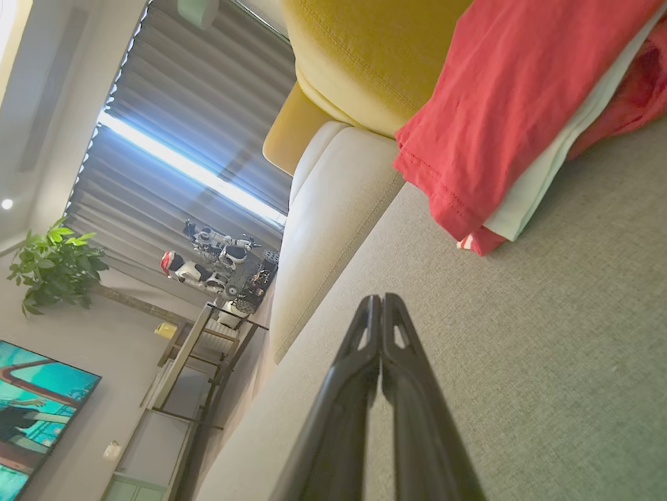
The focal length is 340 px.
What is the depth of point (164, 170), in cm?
345.8
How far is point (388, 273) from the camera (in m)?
0.319
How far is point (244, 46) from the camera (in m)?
3.135
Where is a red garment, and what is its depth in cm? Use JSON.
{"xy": [533, 53], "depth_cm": 16.9}
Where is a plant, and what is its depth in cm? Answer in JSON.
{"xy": [58, 265], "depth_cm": 279.9}
